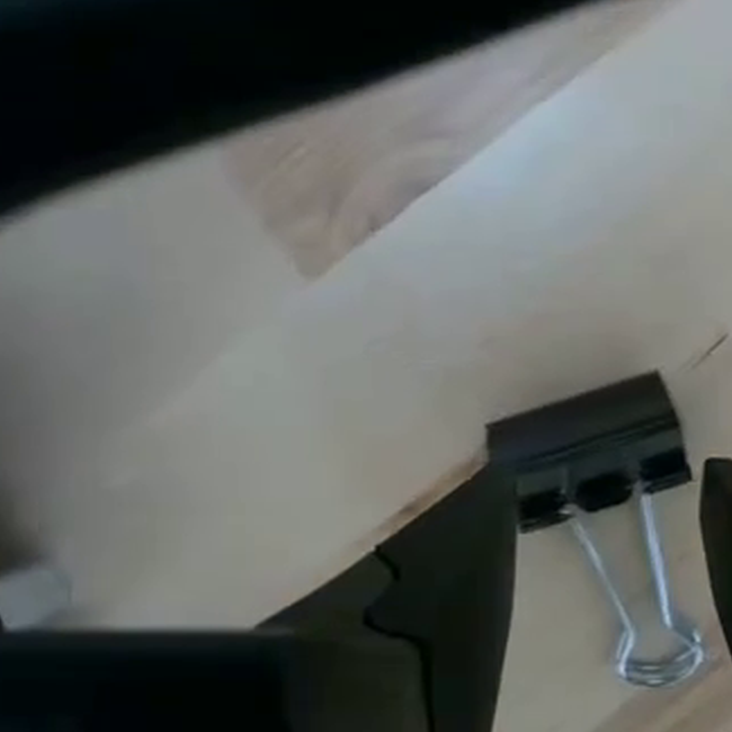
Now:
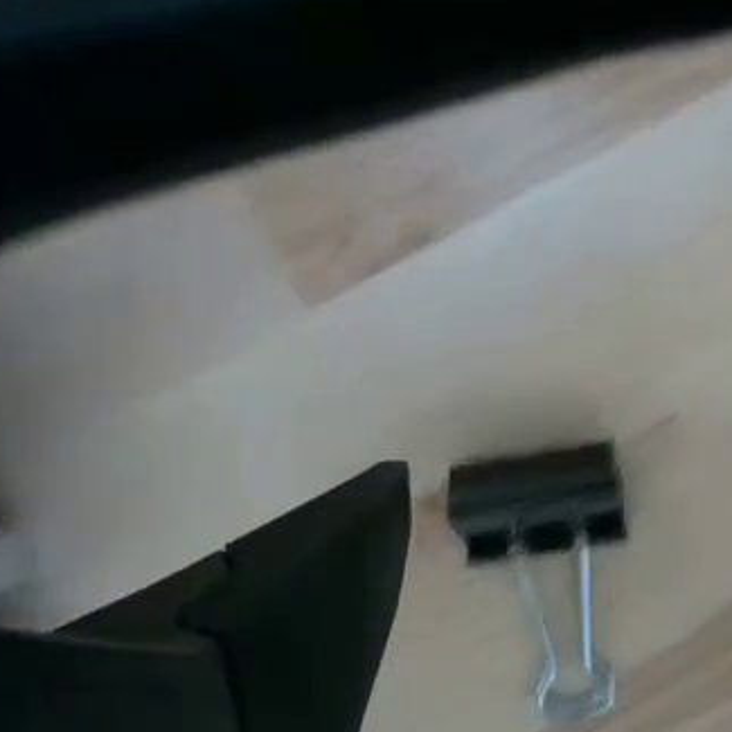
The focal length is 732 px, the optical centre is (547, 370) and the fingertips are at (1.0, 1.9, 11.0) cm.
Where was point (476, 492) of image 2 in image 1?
[519, 450]
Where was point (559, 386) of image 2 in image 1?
[593, 323]
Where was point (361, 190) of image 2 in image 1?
[345, 146]
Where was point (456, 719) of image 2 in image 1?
[532, 698]
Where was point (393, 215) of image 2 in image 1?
[385, 166]
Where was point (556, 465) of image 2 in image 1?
[601, 411]
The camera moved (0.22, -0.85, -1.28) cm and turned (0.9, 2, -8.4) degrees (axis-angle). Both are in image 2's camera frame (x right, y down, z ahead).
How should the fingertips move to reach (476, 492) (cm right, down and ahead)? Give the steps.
Match in image 1: (519, 450)
Lens distortion: small
With the camera's turn undone = (519, 450) rotated by (-0.9, -2, 8.4) degrees = (481, 455)
Disparity in y = 455 − 492 = -37 px
Pixels from centre = 455 − 370 = 85 px
Depth = (focal length × move down − pixels from centre × move ahead) ÷ disparity = (732 × (-0.85) − 85 × (-1.28)) ÷ (-37) = (-622.2 − (-108.8)) ÷ (-37) = -513.4 ÷ (-37) = 13.9 cm
Right of the camera = (x − centre x) × depth ÷ focal length = (476 − 547) × 13.9 ÷ 732 = -1.3 cm
Down from the camera = (y − centre y) × depth ÷ focal length = (492 − 370) × 13.9 ÷ 732 = 2.3 cm
Offset = (right, down, depth) − fingertips = (-1.3, 2.3, 13.9) − (1.0, 1.9, 11.0) = (-2.3, 0.4, 2.9) cm
Between the fingers? no
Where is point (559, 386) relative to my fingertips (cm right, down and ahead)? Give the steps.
Match in image 1: (593, 323)
Lens distortion: small
With the camera's turn undone = (593, 323) rotated by (-0.9, -2, 8.4) degrees = (573, 340)
Disparity in y = 340 − 386 = -46 px
Pixels from centre = 340 − 370 = -30 px
Depth = (focal length × move down − pixels from centre × move ahead) ÷ disparity = (732 × (-0.85) − (-30) × (-1.28)) ÷ (-46) = (-622.2 − 38.4) ÷ (-46) = -660.6 ÷ (-46) = 14.4 cm
Right of the camera = (x − centre x) × depth ÷ focal length = (559 − 547) × 14.4 ÷ 732 = 0.2 cm
Down from the camera = (y − centre y) × depth ÷ focal length = (386 − 370) × 14.4 ÷ 732 = 0.3 cm
Offset = (right, down, depth) − fingertips = (0.2, 0.3, 14.4) − (1.0, 1.9, 11.0) = (-0.8, -1.6, 3.4) cm
Between the fingers? no
